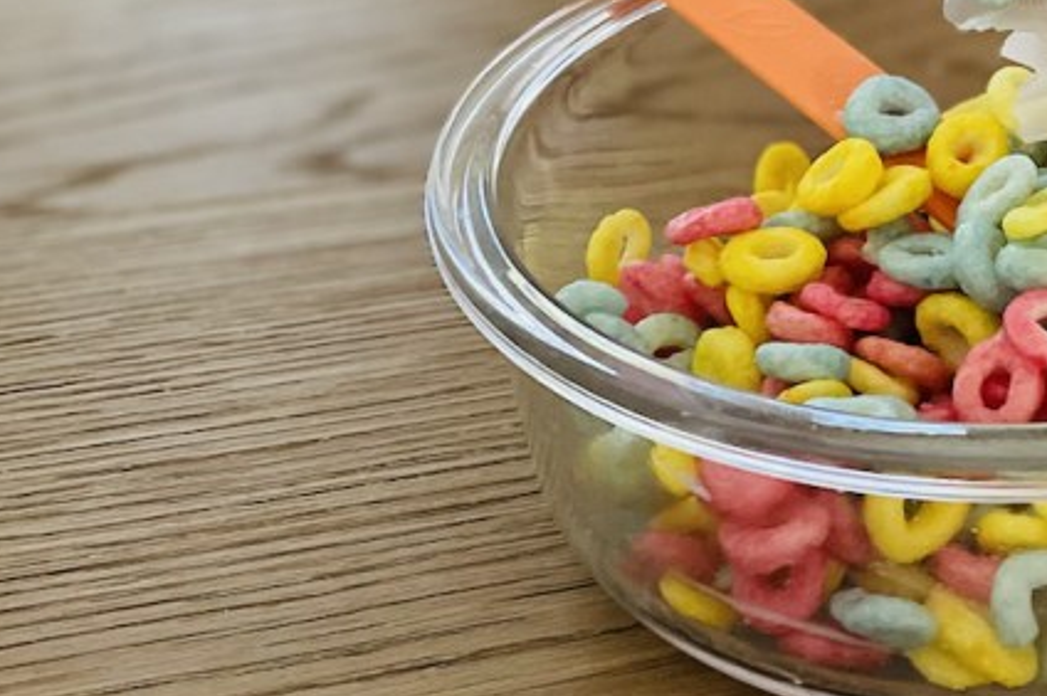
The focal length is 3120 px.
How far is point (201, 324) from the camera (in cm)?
48.6
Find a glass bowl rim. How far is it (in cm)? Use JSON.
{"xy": [959, 445], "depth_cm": 38.0}
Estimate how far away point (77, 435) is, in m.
0.46
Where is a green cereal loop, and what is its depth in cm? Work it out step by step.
Pixel: (986, 225)
Endpoints: (971, 297), (1008, 156)
Size in pixels = √((1008 - 971)² + (297 - 156)²) = 146 px
Actual size ≈ 2.0 cm
Distance from the camera = focal length · actual size / size in pixels = 3120 · 2.0 / 146 = 42.7 cm
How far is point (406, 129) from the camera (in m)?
0.55
